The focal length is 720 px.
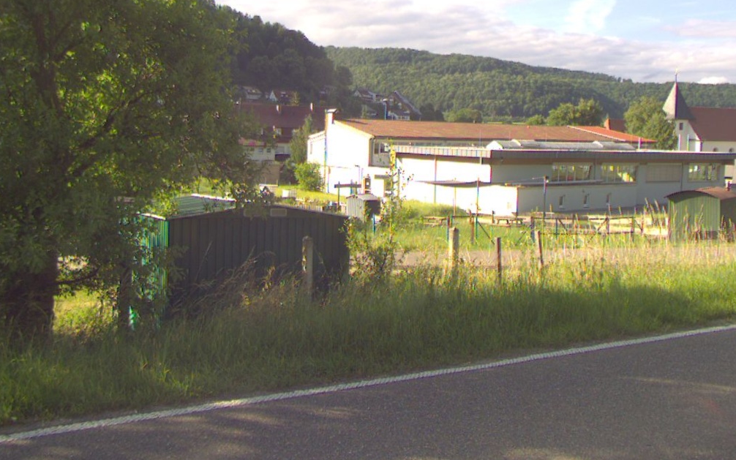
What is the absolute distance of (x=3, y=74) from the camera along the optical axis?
5723 millimetres

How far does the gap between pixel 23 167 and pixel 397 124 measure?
73.2 meters

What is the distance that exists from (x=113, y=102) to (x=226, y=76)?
1.42m

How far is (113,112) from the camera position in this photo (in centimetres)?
671

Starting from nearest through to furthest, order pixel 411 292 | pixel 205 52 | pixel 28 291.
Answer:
pixel 205 52 < pixel 411 292 < pixel 28 291

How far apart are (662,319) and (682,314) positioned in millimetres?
330

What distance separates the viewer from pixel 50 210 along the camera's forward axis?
5.43m

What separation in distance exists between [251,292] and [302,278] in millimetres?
678

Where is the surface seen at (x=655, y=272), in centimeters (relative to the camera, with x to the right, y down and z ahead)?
(377, 52, 1005)

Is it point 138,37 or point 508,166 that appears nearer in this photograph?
point 138,37

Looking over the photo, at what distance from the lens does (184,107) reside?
6.17 m

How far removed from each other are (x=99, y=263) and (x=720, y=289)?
7.06 metres

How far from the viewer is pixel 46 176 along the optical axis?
5.98 meters

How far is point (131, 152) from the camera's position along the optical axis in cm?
611

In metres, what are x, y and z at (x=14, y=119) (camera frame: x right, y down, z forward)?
(-2.88, -0.86, 5.59)

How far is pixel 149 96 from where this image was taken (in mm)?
7111

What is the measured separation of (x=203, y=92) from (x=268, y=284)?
2175 millimetres

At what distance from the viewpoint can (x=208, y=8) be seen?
703 cm

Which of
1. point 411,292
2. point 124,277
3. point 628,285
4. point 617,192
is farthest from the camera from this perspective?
point 617,192

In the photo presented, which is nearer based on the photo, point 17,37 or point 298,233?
point 17,37

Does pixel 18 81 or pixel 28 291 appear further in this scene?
pixel 28 291

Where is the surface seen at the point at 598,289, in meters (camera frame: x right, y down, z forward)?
(2.46, 0.60, 8.14)

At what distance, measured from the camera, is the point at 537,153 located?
62001 mm
